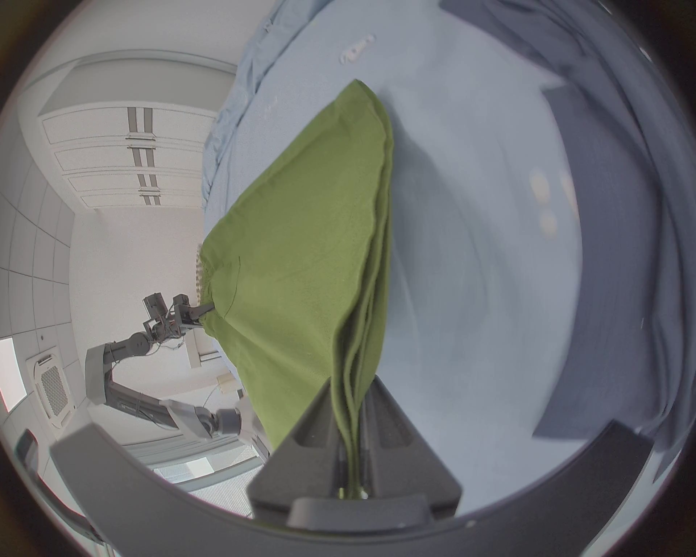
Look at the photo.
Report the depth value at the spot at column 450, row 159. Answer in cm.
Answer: Approximately 9.0 cm.
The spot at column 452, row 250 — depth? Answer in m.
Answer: Approximately 0.095 m.
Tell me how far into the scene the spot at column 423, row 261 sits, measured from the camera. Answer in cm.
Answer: Approximately 10.8 cm.
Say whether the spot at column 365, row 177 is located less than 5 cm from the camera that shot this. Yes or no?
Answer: No.
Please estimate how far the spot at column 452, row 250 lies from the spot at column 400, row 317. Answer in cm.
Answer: Approximately 5.4 cm.
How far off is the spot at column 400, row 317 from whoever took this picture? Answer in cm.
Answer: Approximately 12.1 cm.
